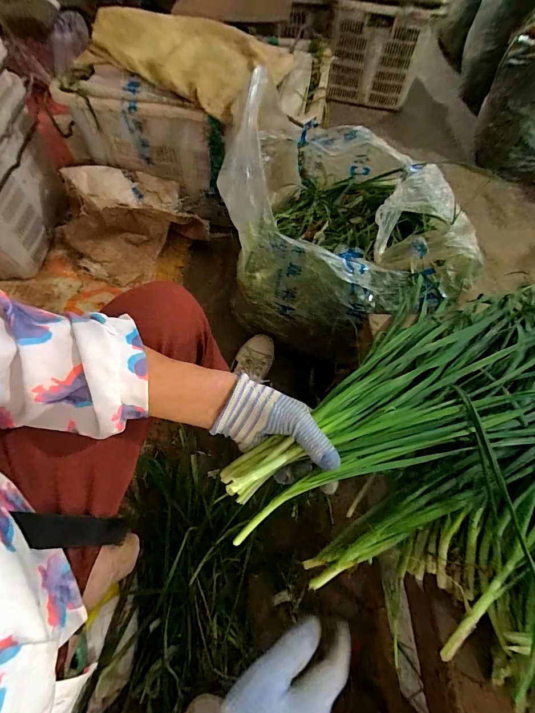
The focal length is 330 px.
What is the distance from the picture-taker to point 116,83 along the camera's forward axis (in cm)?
81.7

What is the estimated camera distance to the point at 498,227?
4.120ft

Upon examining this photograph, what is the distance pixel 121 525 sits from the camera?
1.253ft

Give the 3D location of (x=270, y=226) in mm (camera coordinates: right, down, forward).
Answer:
(6, -236, 597)

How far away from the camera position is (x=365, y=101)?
171.9 cm

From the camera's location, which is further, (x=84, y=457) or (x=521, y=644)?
(x=84, y=457)

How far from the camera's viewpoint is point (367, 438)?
33.7 centimetres

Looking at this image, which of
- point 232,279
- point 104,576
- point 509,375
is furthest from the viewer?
point 232,279

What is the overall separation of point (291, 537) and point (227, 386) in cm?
51.9

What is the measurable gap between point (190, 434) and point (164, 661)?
16.29 inches

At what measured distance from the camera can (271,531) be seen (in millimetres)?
703

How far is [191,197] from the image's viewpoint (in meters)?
1.003

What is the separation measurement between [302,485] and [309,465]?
0.025 metres

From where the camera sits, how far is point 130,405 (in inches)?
12.42

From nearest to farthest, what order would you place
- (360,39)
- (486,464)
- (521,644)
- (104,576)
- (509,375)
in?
(521,644) < (486,464) < (509,375) < (104,576) < (360,39)

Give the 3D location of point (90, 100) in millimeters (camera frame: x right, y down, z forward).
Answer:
(-434, -631, 812)

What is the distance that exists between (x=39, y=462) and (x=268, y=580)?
1.698 ft

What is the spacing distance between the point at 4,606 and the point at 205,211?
3.415 ft

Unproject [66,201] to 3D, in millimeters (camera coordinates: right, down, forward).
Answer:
(-640, -495, 1052)

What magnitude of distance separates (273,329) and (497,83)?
5.109ft

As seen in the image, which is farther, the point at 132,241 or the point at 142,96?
the point at 132,241

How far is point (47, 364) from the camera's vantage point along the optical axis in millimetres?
289

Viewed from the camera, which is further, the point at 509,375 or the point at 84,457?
the point at 509,375
